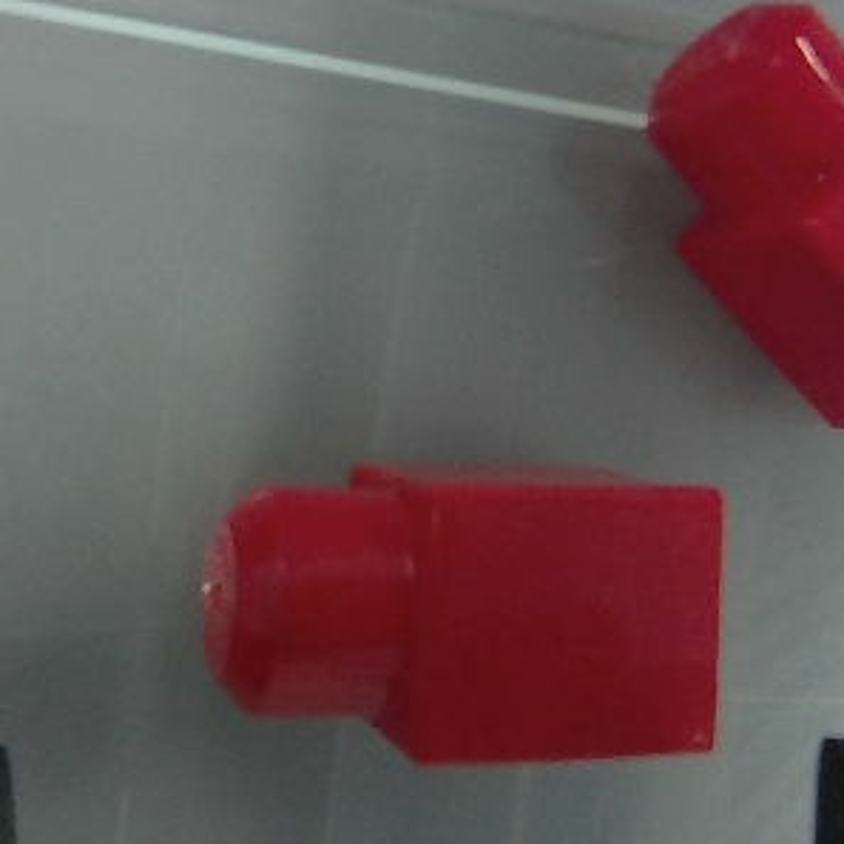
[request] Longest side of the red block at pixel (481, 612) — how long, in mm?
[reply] 60 mm
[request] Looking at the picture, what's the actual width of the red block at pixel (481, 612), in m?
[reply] 0.031 m
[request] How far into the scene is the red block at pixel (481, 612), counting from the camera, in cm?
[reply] 14.5 cm
